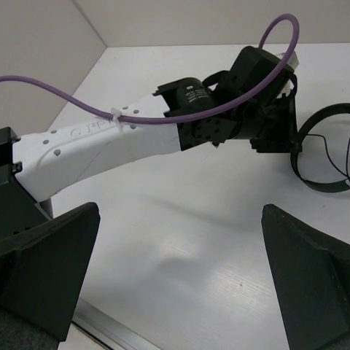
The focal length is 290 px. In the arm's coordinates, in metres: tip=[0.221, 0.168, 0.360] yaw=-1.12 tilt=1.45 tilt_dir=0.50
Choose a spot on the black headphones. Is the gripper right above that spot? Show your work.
Black headphones: at (329, 184)
Going straight down, the gripper lands at: (273, 304)
Error right in the picture ≈ 0.117 m
Error up in the picture ≈ 0.168 m
Picture right, in the arm's axes = (cos(yaw), sin(yaw)) = (cos(-1.12), sin(-1.12)) = (0.436, -0.900)
Picture up, in the arm's axes = (-sin(yaw), cos(yaw)) = (0.900, 0.436)
Move = error right * picture right + error up * picture up = 0.117 * (0.436, -0.900) + 0.168 * (0.900, 0.436) = (0.202, -0.032) m
Goal = tip + move = (0.221, 0.168) + (0.202, -0.032) = (0.423, 0.136) m
Length of the move = sqrt(0.202^2 + (-0.032)^2) = 0.205 m
Lined up (within 0.02 m)? 0.205 >= 0.02, so no
